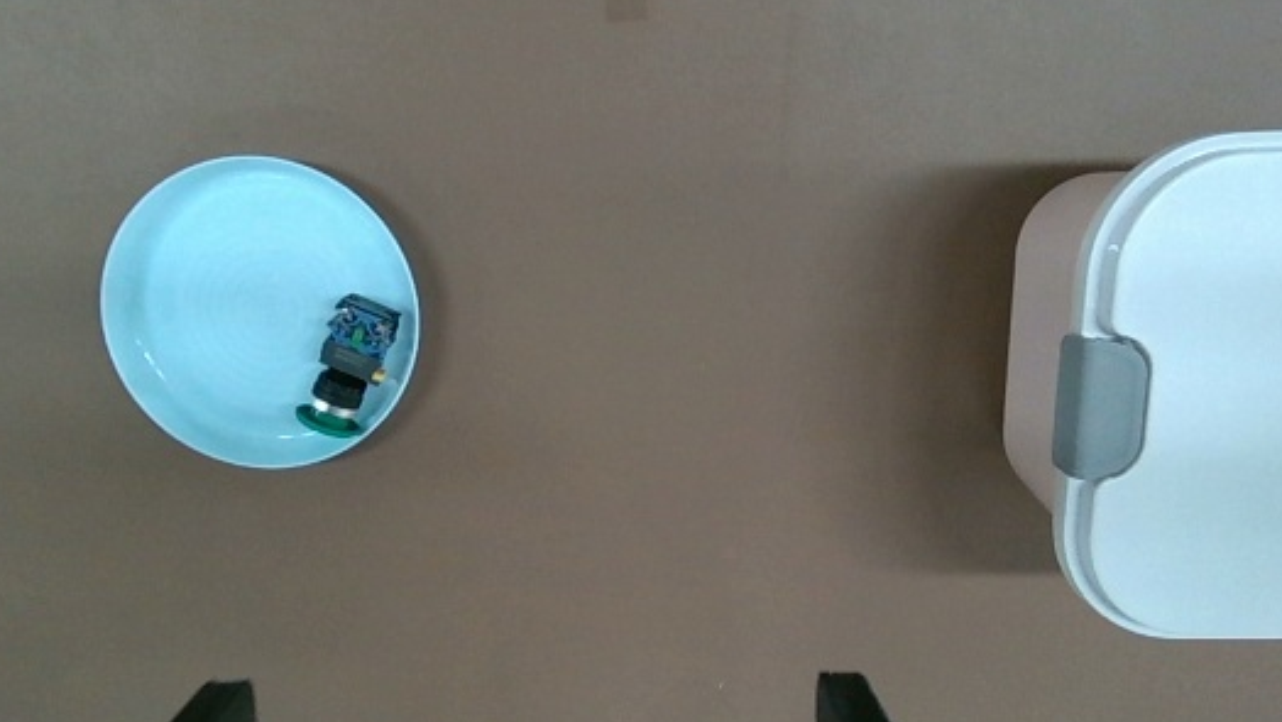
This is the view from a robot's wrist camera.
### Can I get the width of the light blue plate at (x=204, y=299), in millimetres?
185

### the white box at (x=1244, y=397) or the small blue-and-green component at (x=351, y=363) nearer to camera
white box

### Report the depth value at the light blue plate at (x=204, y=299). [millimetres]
561

